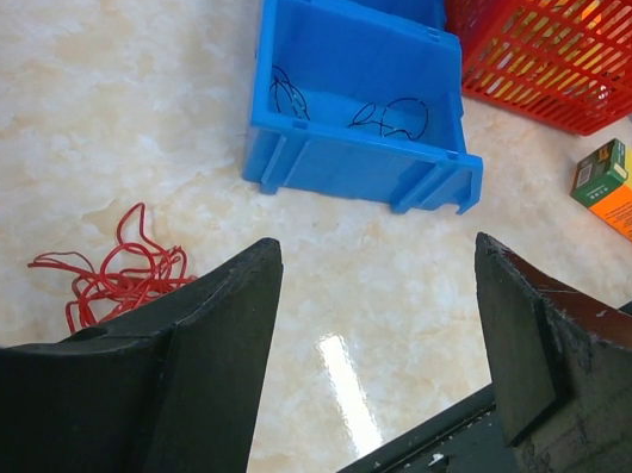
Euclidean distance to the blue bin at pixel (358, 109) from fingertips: 16 in
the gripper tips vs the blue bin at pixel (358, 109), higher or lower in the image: lower
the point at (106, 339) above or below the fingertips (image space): below
